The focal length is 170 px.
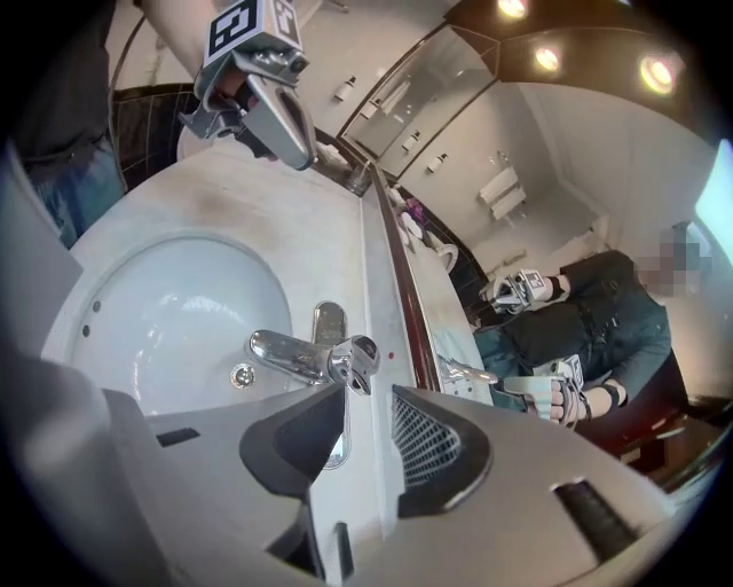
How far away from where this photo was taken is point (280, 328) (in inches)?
11.32

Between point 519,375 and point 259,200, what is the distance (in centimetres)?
98.3

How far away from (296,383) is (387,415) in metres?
0.15

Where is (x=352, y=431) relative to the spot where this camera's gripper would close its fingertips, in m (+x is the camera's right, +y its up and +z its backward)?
(-0.017, -0.154, -0.116)

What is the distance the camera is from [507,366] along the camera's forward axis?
52.9 cm

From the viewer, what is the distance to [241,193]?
0.33 meters

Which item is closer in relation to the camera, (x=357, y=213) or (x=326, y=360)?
(x=326, y=360)

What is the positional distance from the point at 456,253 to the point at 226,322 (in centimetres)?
167.1

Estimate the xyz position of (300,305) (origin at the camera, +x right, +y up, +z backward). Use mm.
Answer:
(-117, -18, -290)

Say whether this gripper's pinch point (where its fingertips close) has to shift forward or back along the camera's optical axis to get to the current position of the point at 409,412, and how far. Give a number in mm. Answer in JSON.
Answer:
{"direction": "back", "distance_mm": 19}

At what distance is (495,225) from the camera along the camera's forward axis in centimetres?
139.0

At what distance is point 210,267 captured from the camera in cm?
27.2

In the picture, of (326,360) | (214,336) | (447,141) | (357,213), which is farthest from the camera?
(447,141)

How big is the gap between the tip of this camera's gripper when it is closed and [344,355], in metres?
0.08

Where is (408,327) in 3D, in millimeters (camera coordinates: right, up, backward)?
(62, -50, -263)

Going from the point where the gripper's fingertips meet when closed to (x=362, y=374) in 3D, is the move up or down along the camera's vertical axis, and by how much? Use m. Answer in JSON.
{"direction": "down", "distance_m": 0.033}

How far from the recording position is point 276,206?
380 mm

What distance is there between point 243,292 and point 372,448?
0.37 m

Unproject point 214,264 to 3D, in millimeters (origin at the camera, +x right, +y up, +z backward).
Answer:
(-303, 61, -274)

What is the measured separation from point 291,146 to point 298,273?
23.5 cm

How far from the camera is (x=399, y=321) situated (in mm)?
294

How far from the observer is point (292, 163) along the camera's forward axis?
0.13m

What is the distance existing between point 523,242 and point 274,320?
190.2cm

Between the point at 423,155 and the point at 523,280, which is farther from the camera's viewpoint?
the point at 423,155

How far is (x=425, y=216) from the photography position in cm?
139.1

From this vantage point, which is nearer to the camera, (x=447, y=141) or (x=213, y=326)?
(x=213, y=326)

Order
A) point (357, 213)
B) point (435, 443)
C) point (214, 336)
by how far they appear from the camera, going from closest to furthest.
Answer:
point (435, 443) → point (214, 336) → point (357, 213)
